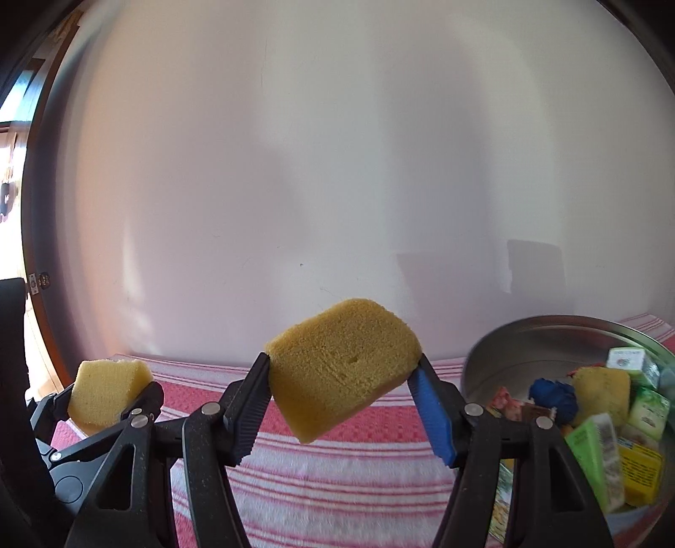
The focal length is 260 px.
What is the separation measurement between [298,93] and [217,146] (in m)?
0.160

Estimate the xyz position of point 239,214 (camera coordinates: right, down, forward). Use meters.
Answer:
(-0.153, -0.119, 0.386)

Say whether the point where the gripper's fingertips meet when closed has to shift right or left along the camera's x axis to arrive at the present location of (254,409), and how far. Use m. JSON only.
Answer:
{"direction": "left", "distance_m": 0.030}

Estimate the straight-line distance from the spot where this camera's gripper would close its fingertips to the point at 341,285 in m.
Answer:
0.267

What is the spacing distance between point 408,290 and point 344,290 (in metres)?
0.097

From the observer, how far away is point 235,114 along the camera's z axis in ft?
1.106

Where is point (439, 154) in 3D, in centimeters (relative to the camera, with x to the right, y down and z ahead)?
(15.0, -19.3, 31.6)

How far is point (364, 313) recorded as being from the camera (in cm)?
11.5

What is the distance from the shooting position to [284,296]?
0.412 m

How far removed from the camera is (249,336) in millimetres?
441

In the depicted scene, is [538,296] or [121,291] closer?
[538,296]

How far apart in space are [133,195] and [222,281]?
30.1 cm

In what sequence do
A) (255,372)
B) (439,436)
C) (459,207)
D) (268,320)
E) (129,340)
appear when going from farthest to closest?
(129,340) → (268,320) → (459,207) → (255,372) → (439,436)

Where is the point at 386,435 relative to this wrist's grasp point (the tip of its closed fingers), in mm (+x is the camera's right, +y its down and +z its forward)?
(56, 124, 122)

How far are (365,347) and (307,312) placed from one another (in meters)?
0.311

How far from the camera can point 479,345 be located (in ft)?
0.966

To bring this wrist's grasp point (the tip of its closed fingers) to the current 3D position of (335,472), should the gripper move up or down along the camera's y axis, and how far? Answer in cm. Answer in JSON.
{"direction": "down", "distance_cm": 14.5}

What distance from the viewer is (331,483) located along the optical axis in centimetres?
19.8

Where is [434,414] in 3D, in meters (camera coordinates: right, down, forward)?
(0.034, 0.043, 0.077)

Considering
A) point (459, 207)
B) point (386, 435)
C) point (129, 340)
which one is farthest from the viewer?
point (129, 340)

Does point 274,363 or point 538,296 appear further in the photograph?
point 538,296

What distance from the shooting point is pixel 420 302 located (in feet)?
1.253

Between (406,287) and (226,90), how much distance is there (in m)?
0.450

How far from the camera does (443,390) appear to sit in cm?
8.2

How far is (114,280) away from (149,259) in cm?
16.9

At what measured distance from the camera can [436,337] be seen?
0.393m

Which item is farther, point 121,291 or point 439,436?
point 121,291
